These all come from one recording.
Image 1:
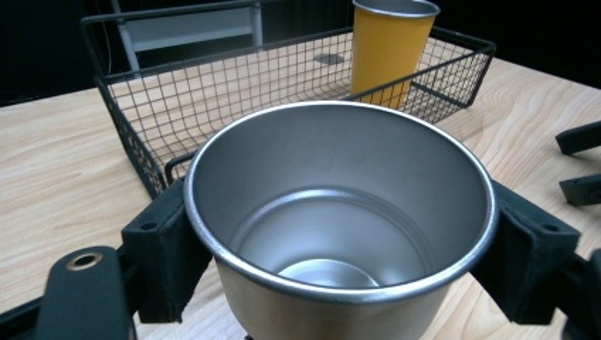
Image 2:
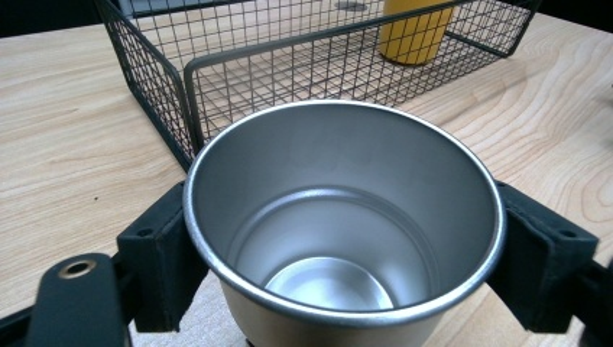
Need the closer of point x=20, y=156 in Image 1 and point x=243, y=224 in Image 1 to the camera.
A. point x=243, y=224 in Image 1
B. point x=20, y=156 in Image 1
A. point x=243, y=224 in Image 1

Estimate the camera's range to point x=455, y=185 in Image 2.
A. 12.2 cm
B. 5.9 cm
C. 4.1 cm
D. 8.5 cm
D. 8.5 cm

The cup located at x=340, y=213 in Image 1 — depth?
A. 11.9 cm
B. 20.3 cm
A. 11.9 cm

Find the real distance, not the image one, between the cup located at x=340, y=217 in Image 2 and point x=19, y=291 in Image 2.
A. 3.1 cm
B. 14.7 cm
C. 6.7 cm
B. 14.7 cm

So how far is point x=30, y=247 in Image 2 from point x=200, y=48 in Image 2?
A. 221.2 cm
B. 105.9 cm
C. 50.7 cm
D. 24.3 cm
D. 24.3 cm

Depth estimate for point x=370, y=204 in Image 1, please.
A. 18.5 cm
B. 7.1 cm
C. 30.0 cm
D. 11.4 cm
D. 11.4 cm

